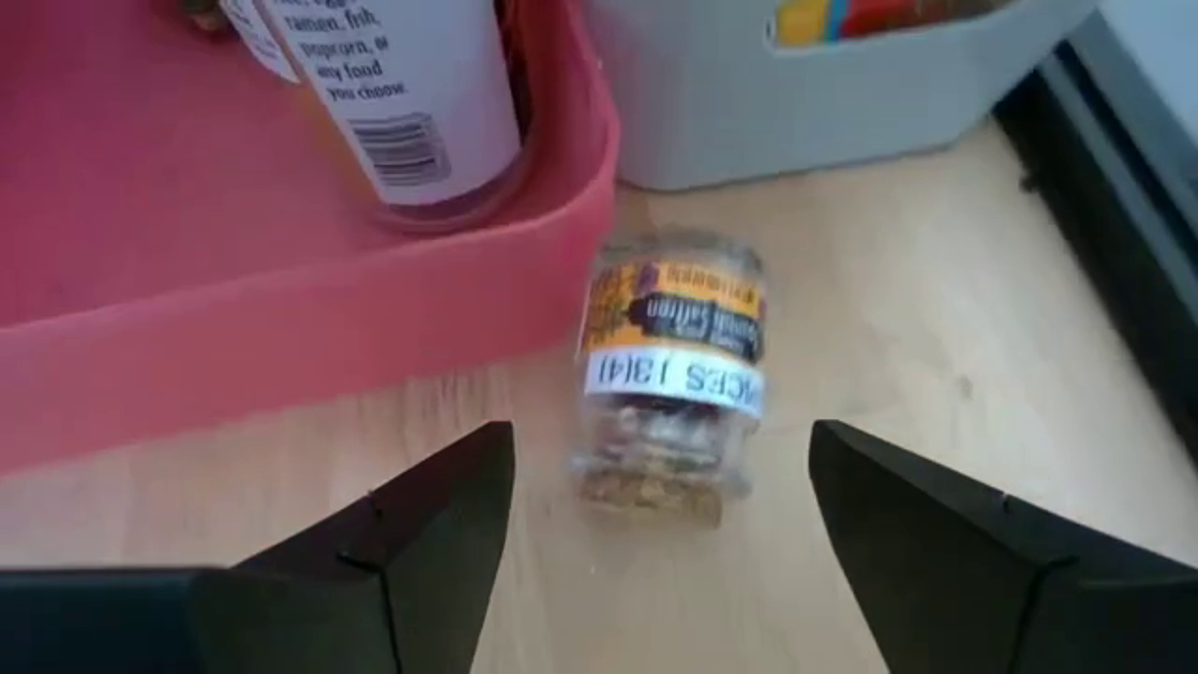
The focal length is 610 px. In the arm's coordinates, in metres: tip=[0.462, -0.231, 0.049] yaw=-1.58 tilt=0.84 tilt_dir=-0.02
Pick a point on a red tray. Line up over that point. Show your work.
Red tray: at (283, 246)
Going straight down, the gripper lands at: (649, 482)
Offset right in the image ≈ -0.098 m
Offset up in the image ≈ 0.064 m
Image right, in the arm's axes = (cos(yaw), sin(yaw)) = (cos(-1.58), sin(-1.58)) = (-0.009, -1.000)
Image up, in the arm's axes = (-sin(yaw), cos(yaw)) = (1.000, -0.009)
Move = offset right × image right + offset up × image up = -0.098 × (-0.009, -1.000) + 0.064 × (1.000, -0.009) = (0.065, 0.097) m
Goal = tip + move = (0.462, -0.231) + (0.065, 0.097) = (0.527, -0.134) m
Distance to move = √(0.065² + 0.097²) = 0.117 m
Lined up to begin with (within 0.02 m)? 0.117 ≥ 0.02, so no
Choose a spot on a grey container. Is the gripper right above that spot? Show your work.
Grey container: at (824, 77)
Going straight down, the gripper lands at: (649, 482)
Offset right in the image ≈ 0.042 m
Offset up in the image ≈ 0.087 m
Image right, in the arm's axes = (cos(yaw), sin(yaw)) = (cos(-1.58), sin(-1.58)) = (-0.009, -1.000)
Image up, in the arm's axes = (-sin(yaw), cos(yaw)) = (1.000, -0.009)
Move = offset right × image right + offset up × image up = 0.042 × (-0.009, -1.000) + 0.087 × (1.000, -0.009) = (0.087, -0.043) m
Goal = tip + move = (0.462, -0.231) + (0.087, -0.043) = (0.549, -0.274) m
Distance to move = √(0.087² + (-0.043)²) = 0.097 m
Lined up (within 0.02 m)? 0.097 ≥ 0.02, so no
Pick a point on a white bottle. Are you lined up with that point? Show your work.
White bottle: at (403, 94)
Going straight down, the gripper lands at: (649, 482)
Offset right in the image ≈ -0.053 m
Offset up in the image ≈ 0.070 m
Image right, in the arm's axes = (cos(yaw), sin(yaw)) = (cos(-1.58), sin(-1.58)) = (-0.009, -1.000)
Image up, in the arm's axes = (-sin(yaw), cos(yaw)) = (1.000, -0.009)
Move = offset right × image right + offset up × image up = -0.053 × (-0.009, -1.000) + 0.070 × (1.000, -0.009) = (0.070, 0.052) m
Goal = tip + move = (0.462, -0.231) + (0.070, 0.052) = (0.532, -0.179) m
Distance to move = √(0.070² + 0.052²) = 0.087 m
Lined up (within 0.02 m)? 0.087 ≥ 0.02, so no
